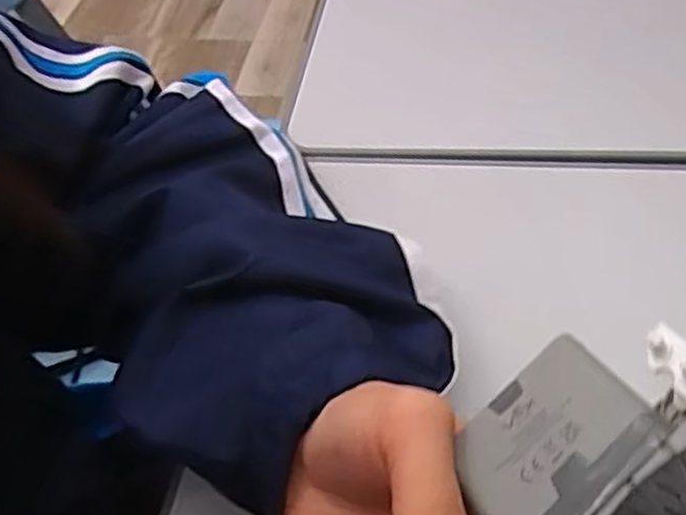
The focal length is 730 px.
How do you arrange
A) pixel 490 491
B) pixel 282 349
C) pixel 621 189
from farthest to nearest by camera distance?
1. pixel 621 189
2. pixel 282 349
3. pixel 490 491

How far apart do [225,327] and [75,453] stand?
0.476 feet

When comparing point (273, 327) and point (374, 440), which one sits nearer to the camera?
point (374, 440)

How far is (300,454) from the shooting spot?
0.831 ft

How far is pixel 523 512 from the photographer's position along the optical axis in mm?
196

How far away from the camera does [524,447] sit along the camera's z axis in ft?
0.68

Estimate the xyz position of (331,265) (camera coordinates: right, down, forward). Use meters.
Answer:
(-0.003, 0.002, 0.314)

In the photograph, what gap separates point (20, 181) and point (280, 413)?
14.7 centimetres

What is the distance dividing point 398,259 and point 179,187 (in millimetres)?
102

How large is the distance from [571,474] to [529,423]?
22 millimetres

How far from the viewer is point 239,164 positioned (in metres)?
0.36

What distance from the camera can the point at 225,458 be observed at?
275mm

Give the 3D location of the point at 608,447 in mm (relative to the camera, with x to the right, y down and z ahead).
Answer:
(70, 49, 189)

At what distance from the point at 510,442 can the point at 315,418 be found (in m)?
0.07

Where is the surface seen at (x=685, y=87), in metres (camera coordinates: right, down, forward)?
(0.300, -0.148, 0.590)

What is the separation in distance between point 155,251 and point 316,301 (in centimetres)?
7.2

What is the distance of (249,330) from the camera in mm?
289

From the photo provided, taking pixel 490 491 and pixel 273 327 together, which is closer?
pixel 490 491

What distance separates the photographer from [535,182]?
41.2cm

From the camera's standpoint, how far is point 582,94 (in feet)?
2.25

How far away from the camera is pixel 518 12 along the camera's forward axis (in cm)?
71.3

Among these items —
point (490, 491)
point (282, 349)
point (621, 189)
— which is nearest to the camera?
point (490, 491)
